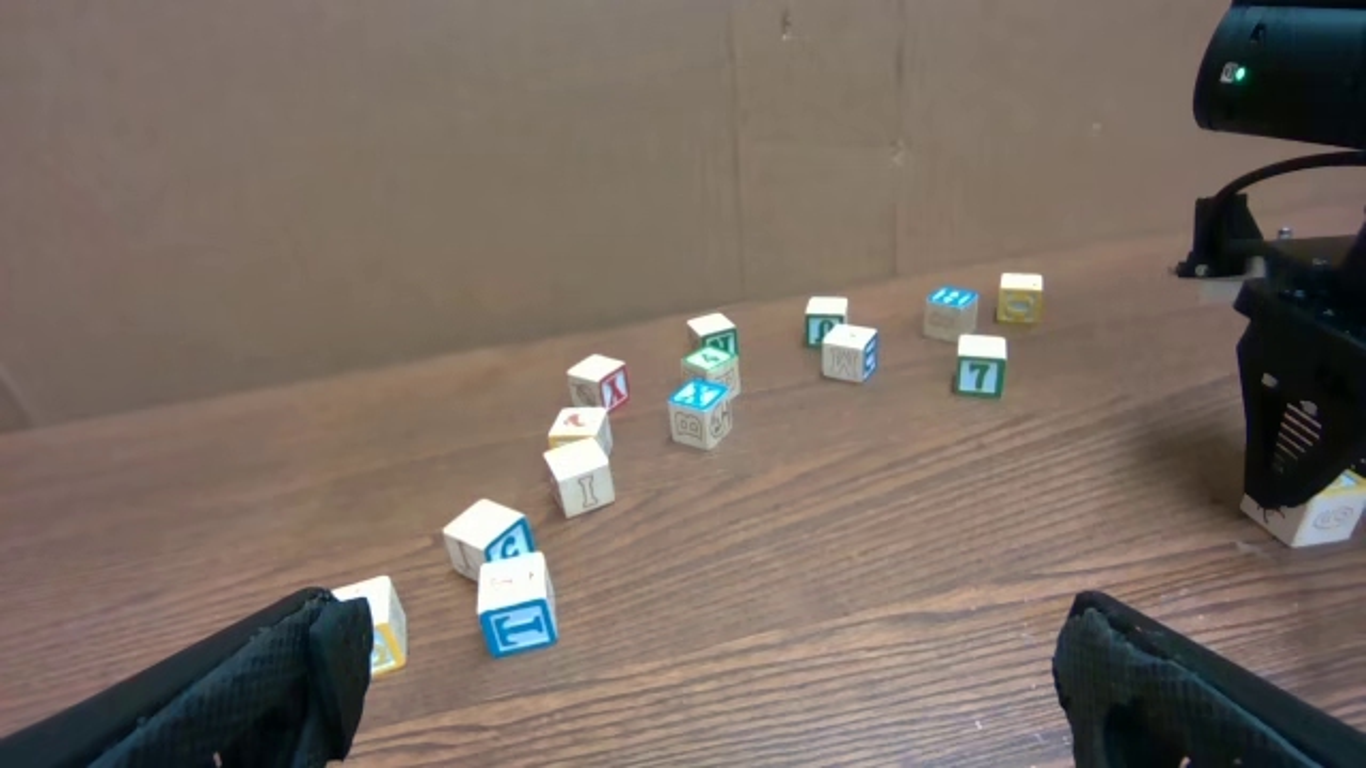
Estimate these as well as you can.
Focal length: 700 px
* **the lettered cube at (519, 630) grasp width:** 3 cm
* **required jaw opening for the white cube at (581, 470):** 3 cm
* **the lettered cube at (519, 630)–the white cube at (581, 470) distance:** 10 cm
